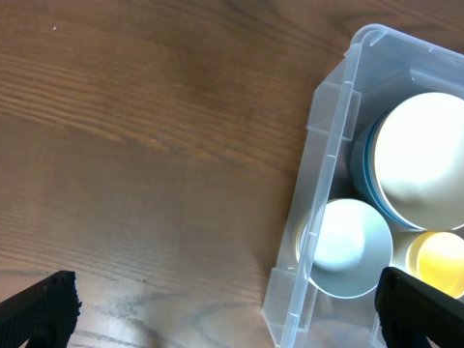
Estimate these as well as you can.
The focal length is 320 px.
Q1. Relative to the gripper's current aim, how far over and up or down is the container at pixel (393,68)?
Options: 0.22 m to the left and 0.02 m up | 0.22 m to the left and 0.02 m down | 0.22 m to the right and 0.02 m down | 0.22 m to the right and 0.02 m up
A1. 0.22 m to the right and 0.02 m up

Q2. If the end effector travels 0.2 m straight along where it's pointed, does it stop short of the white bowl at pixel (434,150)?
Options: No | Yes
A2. Yes

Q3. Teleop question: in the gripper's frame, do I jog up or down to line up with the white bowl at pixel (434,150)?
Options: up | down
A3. down

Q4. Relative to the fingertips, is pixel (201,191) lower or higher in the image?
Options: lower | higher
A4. higher

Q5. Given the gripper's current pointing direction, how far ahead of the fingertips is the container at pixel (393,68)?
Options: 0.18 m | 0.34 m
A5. 0.34 m

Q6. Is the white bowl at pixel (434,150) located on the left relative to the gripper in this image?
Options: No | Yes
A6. No

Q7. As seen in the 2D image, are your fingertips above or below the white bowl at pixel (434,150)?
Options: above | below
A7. below

